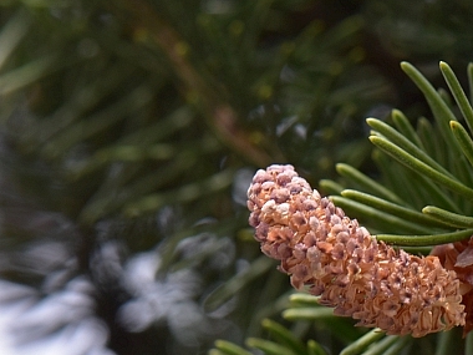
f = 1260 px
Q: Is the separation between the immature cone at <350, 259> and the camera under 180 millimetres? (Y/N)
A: Y
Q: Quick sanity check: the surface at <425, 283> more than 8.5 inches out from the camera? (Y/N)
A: N
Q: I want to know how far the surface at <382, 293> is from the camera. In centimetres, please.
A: Looks like 12.5 centimetres.
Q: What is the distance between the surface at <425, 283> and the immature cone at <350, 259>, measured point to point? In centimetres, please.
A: Straight line: 0.9 centimetres.
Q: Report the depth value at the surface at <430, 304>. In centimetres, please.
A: The camera is 12.8 centimetres from the surface at <430, 304>.
